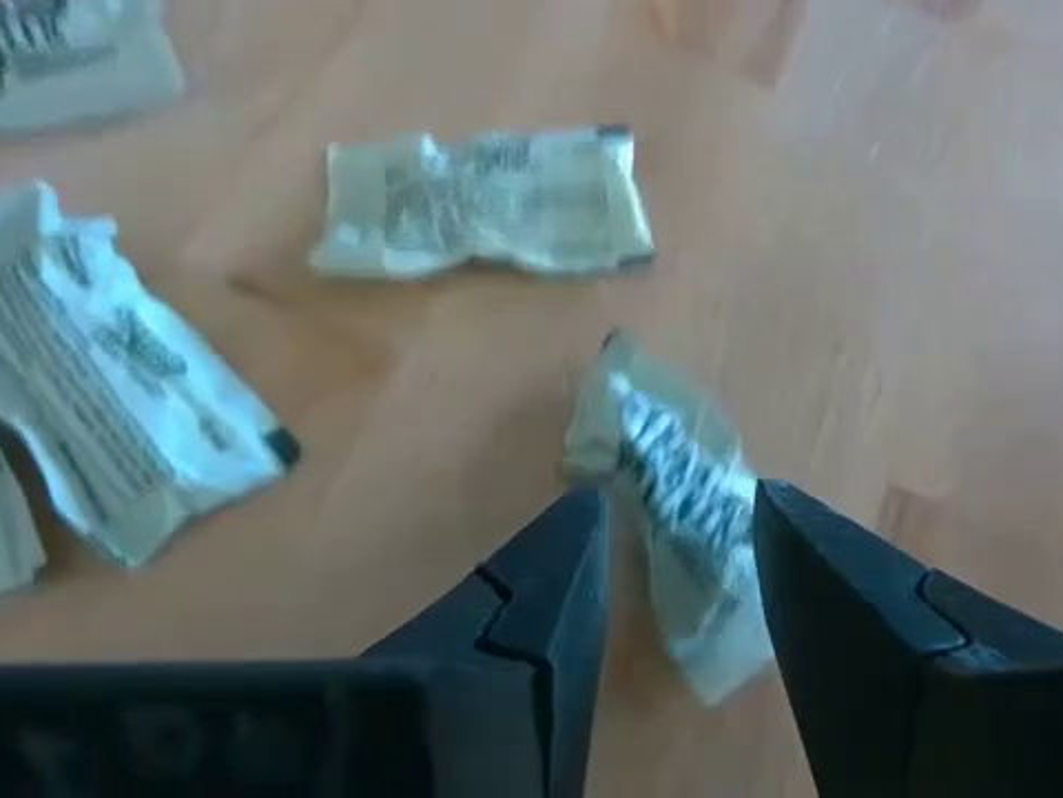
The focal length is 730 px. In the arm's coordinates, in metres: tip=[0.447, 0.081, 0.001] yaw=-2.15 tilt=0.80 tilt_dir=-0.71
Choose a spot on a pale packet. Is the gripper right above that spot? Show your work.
Pale packet: pixel (36, 63)
Where the gripper would land: (699, 519)
Gap right in the picture ~ -0.117 m
Gap up in the picture ~ 0.077 m
Picture right, in the arm's axes = (cos(yaw), sin(yaw)) = (cos(-2.15), sin(-2.15)) = (-0.547, -0.837)
Picture up, in the arm's axes = (-sin(yaw), cos(yaw)) = (0.837, -0.547)
Move = gap right * picture right + gap up * picture up = -0.117 * (-0.547, -0.837) + 0.077 * (0.837, -0.547) = (0.128, 0.056) m
Goal = tip + move = (0.447, 0.081) + (0.128, 0.056) = (0.575, 0.137) m
Length of the move = sqrt(0.128**2 + 0.056**2) = 0.140 m
Lined up (within 0.02 m)? 0.140 >= 0.02, so no
